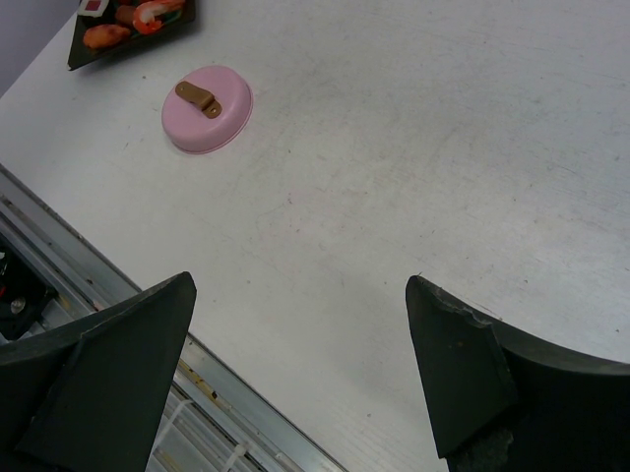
<question>Need depth of the spot at (459, 54) from the camera. Report lengths in cm.</question>
<answer>Roughly 37.7 cm.</answer>
<question>The spot at (461, 194) — depth? Report lengths in cm.</question>
<answer>Roughly 32.8 cm.</answer>
<question>How far away does the spot at (85, 379) sit from the point where this was shot? Report lengths in cm.</question>
<answer>Roughly 8.0 cm.</answer>
<question>If you measured straight from the spot at (479, 358) to the spot at (461, 194) with a ruler, what would you get? Report lengths in cm.</question>
<answer>Roughly 26.6 cm.</answer>
